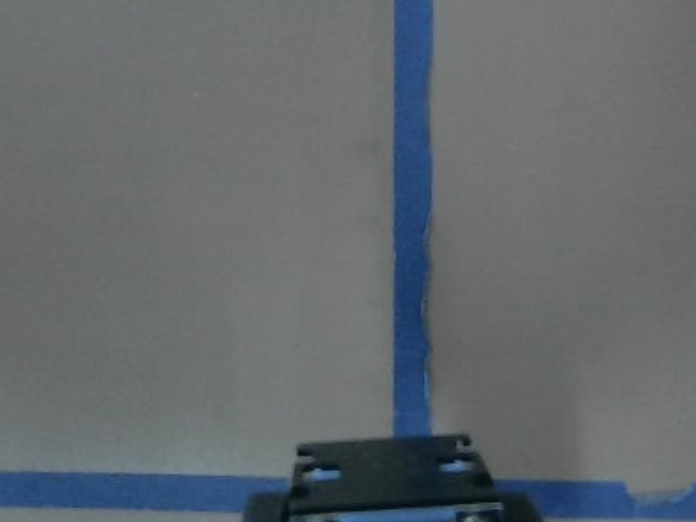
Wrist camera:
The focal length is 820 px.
Q1. Please report the distance between the lens and the point at x=565, y=496. Answer in m. Leave out the unit.
A1. 0.22

Q2. Calculate the distance from the point at x=89, y=39 to the point at x=565, y=496. Answer in m. Leave out the unit.
A2. 0.17

Q3. How far is the point at x=192, y=213 from where the picture was taken in m? Leave out the unit.
A3. 0.22

Q4. Along the viewing direction, how far away is the point at x=400, y=137 in m? Leave out the unit.
A4. 0.21

Q5. how far the point at x=400, y=137 from the point at x=604, y=446
Answer in m. Leave out the unit.
A5. 0.10

